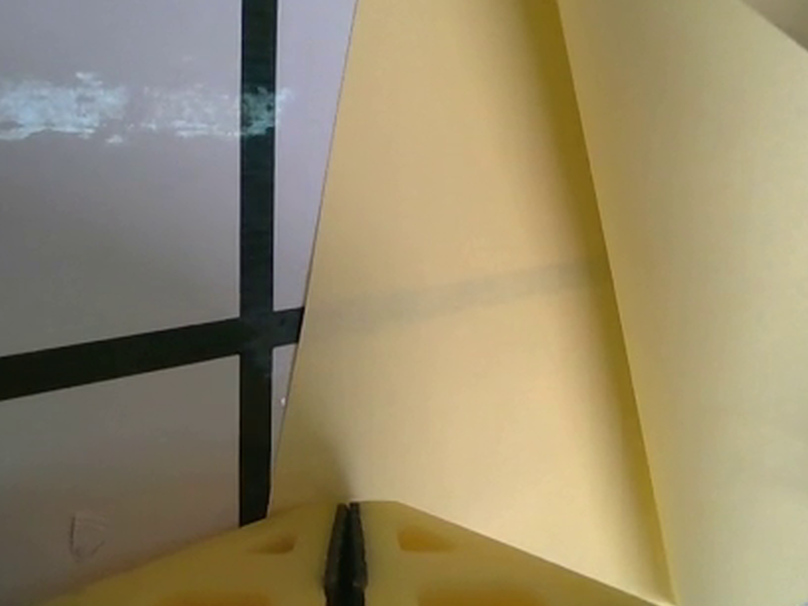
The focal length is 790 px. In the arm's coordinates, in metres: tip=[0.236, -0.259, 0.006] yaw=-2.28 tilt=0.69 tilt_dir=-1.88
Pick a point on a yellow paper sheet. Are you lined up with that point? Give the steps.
Yellow paper sheet: at (787, 234)
Going straight down, the gripper lands at: (341, 532)
Error right in the picture ≈ 0.041 m
Error up in the picture ≈ 0.037 m
Picture right, in the arm's axes = (cos(yaw), sin(yaw)) = (cos(-2.28), sin(-2.28)) = (-0.651, -0.759)
Picture up, in the arm's axes = (-sin(yaw), cos(yaw)) = (0.759, -0.651)
Move = error right · picture right + error up · picture up = 0.041 · (-0.651, -0.759) + 0.037 · (0.759, -0.651) = (0.001, -0.055) m
Goal = tip + move = (0.236, -0.259) + (0.001, -0.055) = (0.237, -0.314) m
Distance to move = √(0.001² + (-0.055)²) = 0.055 m
Lined up (within 0.02 m)? 0.055 ≥ 0.02, so no
